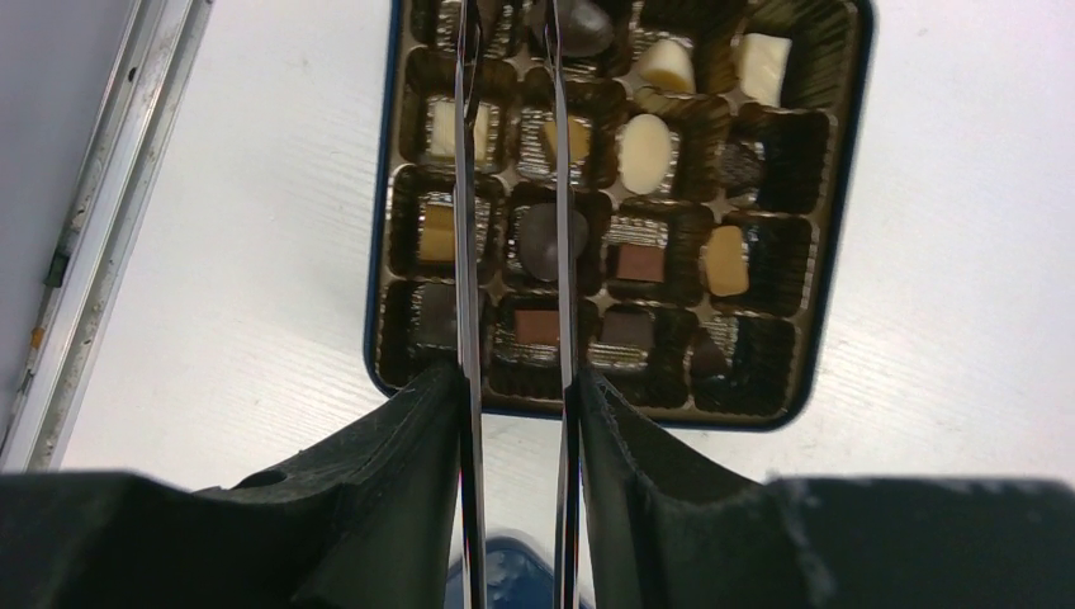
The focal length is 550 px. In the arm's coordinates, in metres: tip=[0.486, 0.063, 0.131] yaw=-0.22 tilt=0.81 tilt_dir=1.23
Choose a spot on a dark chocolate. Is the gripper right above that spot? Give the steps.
Dark chocolate: pixel (629, 326)
Going straight down, the gripper lands at: (499, 333)
Gap right in the image: about 0.056 m
Gap up in the image: about 0.002 m
Image right, in the arm's axes = (cos(yaw), sin(yaw)) = (cos(-0.22), sin(-0.22)) = (0.976, -0.218)
Image up, in the arm's axes = (-sin(yaw), cos(yaw)) = (0.218, 0.976)
Move = gap right * image right + gap up * image up = 0.056 * (0.976, -0.218) + 0.002 * (0.218, 0.976) = (0.055, -0.010) m
Goal = tip + move = (0.486, 0.063) + (0.055, -0.010) = (0.541, 0.053) m
Distance to move = sqrt(0.055^2 + (-0.010)^2) = 0.056 m
Lined up (within 0.02 m)? 0.056 >= 0.02, so no
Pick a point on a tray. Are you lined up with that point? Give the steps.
Tray: pixel (763, 322)
Going straight down, the gripper lands at: (499, 333)
Gap right in the image: about 0.117 m
Gap up in the image: about 0.004 m
Image right, in the arm's axes = (cos(yaw), sin(yaw)) = (cos(-0.22), sin(-0.22)) = (0.976, -0.218)
Image up, in the arm's axes = (-sin(yaw), cos(yaw)) = (0.218, 0.976)
Move = gap right * image right + gap up * image up = 0.117 * (0.976, -0.218) + 0.004 * (0.218, 0.976) = (0.115, -0.022) m
Goal = tip + move = (0.486, 0.063) + (0.115, -0.022) = (0.601, 0.041) m
Distance to move = sqrt(0.115^2 + (-0.022)^2) = 0.117 m
Lined up (within 0.02 m)? 0.117 >= 0.02, so no
